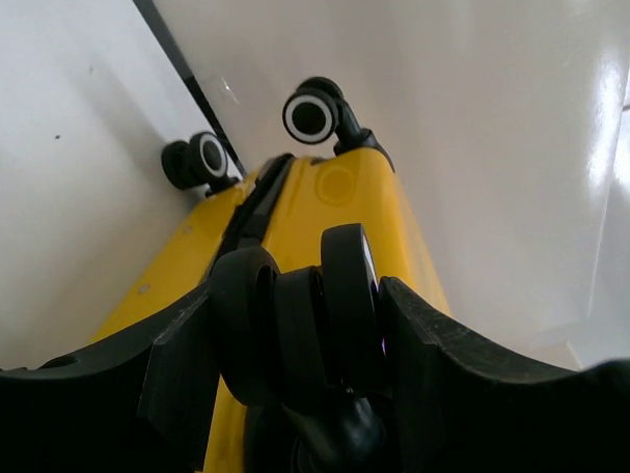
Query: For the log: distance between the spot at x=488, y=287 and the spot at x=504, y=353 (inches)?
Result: Just about 31.9 in.
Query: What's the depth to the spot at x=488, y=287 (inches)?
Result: Its depth is about 32.3 in.
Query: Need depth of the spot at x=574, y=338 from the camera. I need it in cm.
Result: Roughly 91.1 cm.
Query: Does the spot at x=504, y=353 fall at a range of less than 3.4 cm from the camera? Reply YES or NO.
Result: NO.
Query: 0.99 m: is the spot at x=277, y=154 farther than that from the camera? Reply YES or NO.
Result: NO.
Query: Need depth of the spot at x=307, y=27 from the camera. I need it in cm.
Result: 51.7 cm from the camera.
